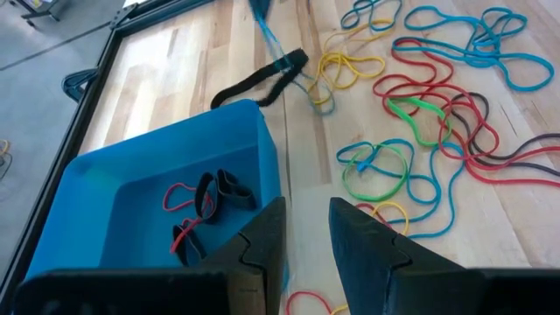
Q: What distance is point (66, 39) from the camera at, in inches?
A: 122.7
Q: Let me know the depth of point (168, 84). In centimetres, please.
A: 46.5
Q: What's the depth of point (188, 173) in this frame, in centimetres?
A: 35.1
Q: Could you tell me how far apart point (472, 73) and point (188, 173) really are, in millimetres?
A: 335
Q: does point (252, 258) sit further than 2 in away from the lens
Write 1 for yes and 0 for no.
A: 1
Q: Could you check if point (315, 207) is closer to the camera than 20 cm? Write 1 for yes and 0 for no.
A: 0
